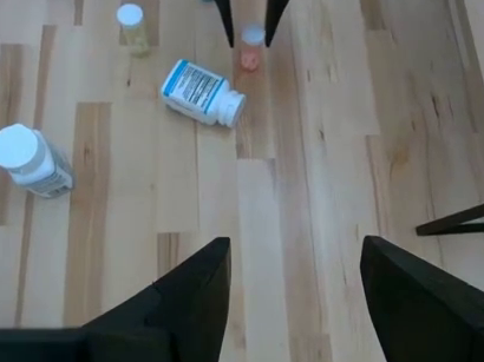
Prompt: Tap the white cap at pixel (x=17, y=149) on its side farthest from the small pale bottle at pixel (x=130, y=14). Does it scoot right or left as the camera sees it?
Response: right

Prompt: When pixel columns are numbered from the left, which object has the smaller column index, the small pale bottle at pixel (x=130, y=14) or the labelled white bottle at pixel (x=36, y=164)?
Response: the labelled white bottle

Prompt: Suppose the image is mirrored across its horizontal midline. Is the white cap at pixel (x=17, y=149) then right or left of centre?
Response: left

Prompt: Would a line sliding down from the top of the photo reach the small pale bottle at pixel (x=130, y=14) before the white cap at pixel (x=17, y=149)?
Response: yes

